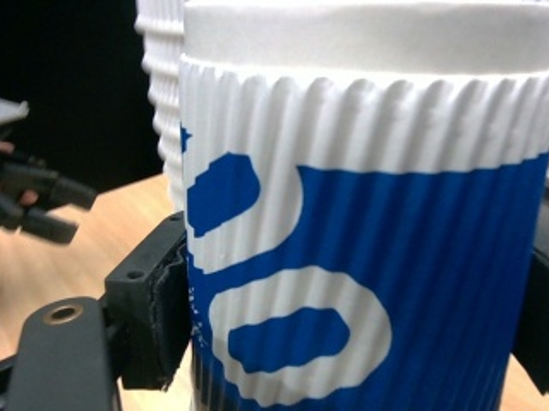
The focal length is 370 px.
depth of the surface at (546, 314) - 6.6 centimetres
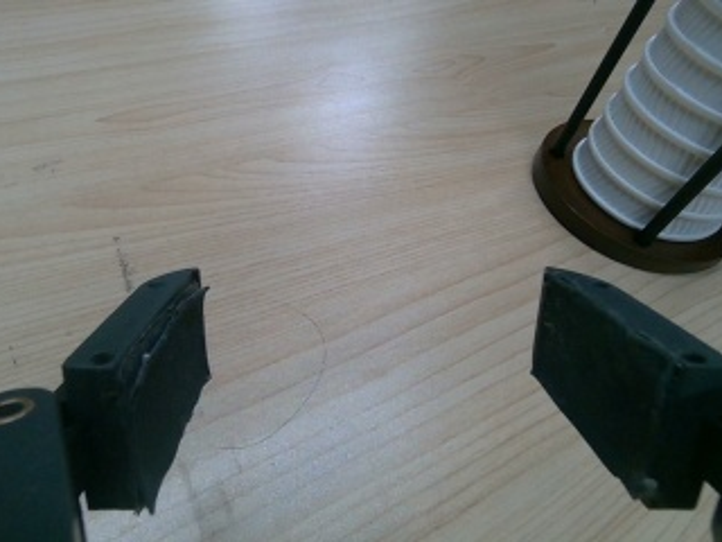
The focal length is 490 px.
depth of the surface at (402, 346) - 19.5 centimetres
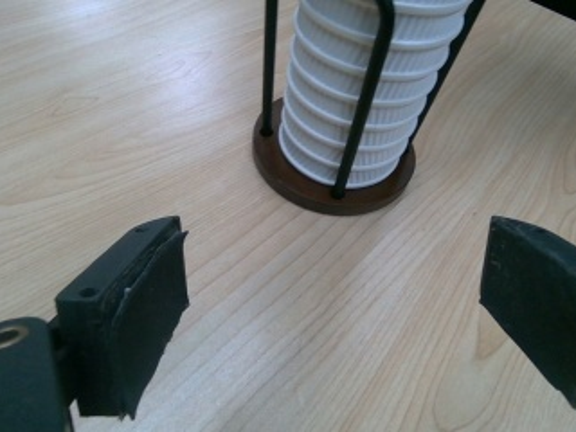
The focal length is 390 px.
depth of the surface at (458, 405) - 17.6 centimetres
